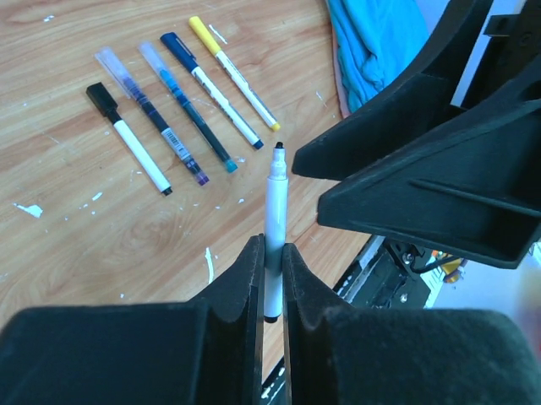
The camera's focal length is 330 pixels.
> What's the z-distance of the surface at (272,325) from the camera? Roughly is fine.
31 centimetres.
> Any idea how far the surface at (451,247) is from the surface at (321,278)? Roughly is fine.
24 centimetres.
> How far does the surface at (370,223) sit from the surface at (46,24)? Roughly is fine.
30 centimetres.
> Based on this photo, what's the distance between the surface at (272,325) and the surface at (0,305)? Roughly is fine.
21 centimetres.
> distance camera the surface at (0,305)
Roughly is fine.
21 centimetres.
